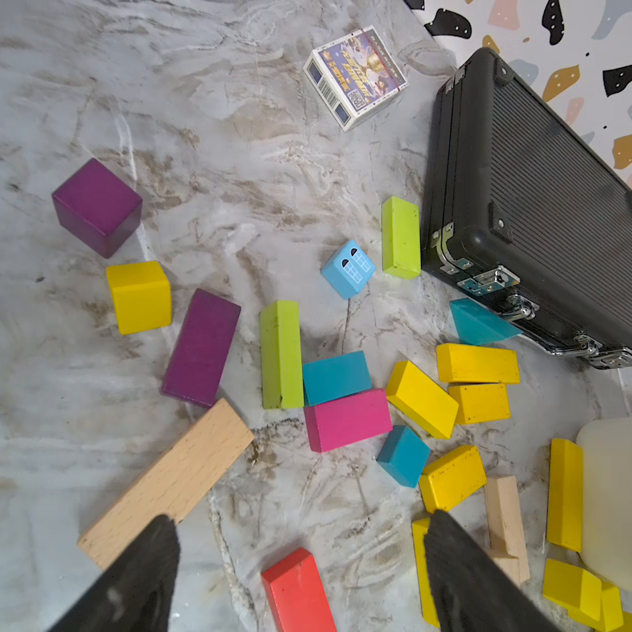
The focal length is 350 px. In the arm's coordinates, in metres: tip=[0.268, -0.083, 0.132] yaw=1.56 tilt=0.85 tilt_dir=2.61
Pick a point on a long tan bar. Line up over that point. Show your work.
Long tan bar: at (175, 481)
Going straight down, the gripper lands at: (202, 477)
Error right in the image ≈ -0.014 m
Error up in the image ≈ 0.000 m
Image right, in the arm's axes = (cos(yaw), sin(yaw)) = (cos(1.56), sin(1.56)) = (0.011, 1.000)
Image up, in the arm's axes = (-sin(yaw), cos(yaw)) = (-1.000, 0.011)
Move = error right × image right + error up × image up = -0.014 × (0.011, 1.000) + 0.000 × (-1.000, 0.011) = (0.000, -0.014) m
New position = tip + move = (0.268, -0.083) + (0.000, -0.014) = (0.268, -0.097) m
Distance to move = √(0.000² + (-0.014)²) = 0.014 m
Lined up before moving (within 0.02 m)? 0.014 < 0.02, so yes
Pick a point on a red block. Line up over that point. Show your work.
Red block: at (296, 591)
Going straight down, the gripper lands at: (202, 477)
Error right in the image ≈ 0.055 m
Error up in the image ≈ -0.058 m
Image right, in the arm's axes = (cos(yaw), sin(yaw)) = (cos(1.56), sin(1.56)) = (0.011, 1.000)
Image up, in the arm's axes = (-sin(yaw), cos(yaw)) = (-1.000, 0.011)
Move = error right × image right + error up × image up = 0.055 × (0.011, 1.000) + (-0.058) × (-1.000, 0.011) = (0.059, 0.054) m
New position = tip + move = (0.268, -0.083) + (0.059, 0.054) = (0.327, -0.029) m
Distance to move = √(0.059² + 0.054²) = 0.080 m
Lined up before moving (within 0.02 m)? 0.080 ≥ 0.02, so no
